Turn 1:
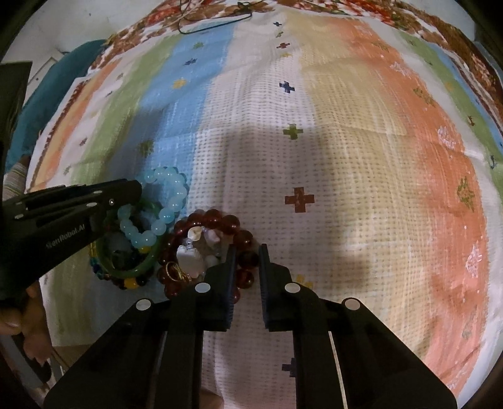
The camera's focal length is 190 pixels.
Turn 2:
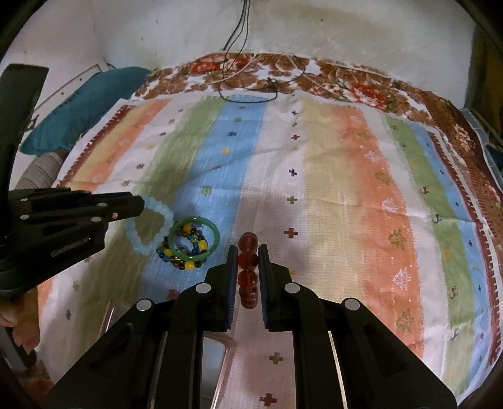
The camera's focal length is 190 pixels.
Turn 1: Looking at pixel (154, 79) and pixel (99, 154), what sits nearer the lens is pixel (99, 154).
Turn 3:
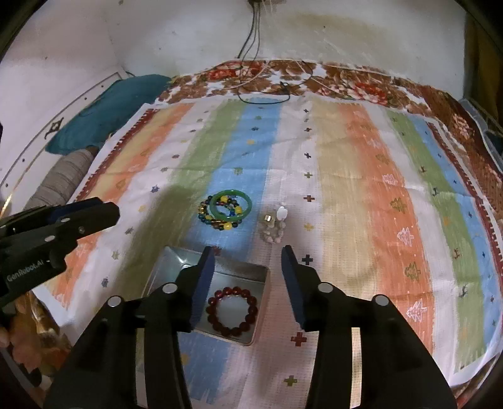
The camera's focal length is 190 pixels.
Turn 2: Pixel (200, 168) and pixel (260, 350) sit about 31.6 cm from each other.
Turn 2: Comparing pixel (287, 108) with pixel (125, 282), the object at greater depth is pixel (287, 108).
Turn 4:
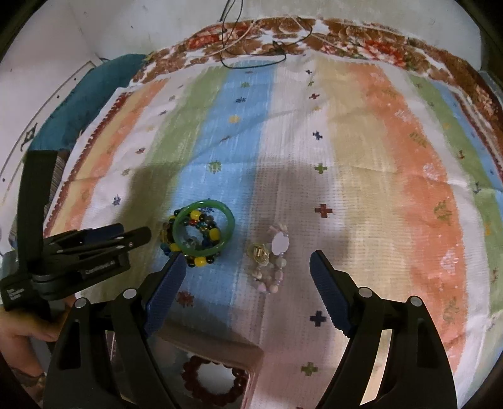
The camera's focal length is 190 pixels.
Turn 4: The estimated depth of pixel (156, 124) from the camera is 35.8 cm.
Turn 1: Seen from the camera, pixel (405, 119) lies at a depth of 13.3 cm.
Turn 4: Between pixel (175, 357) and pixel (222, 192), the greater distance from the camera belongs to pixel (222, 192).
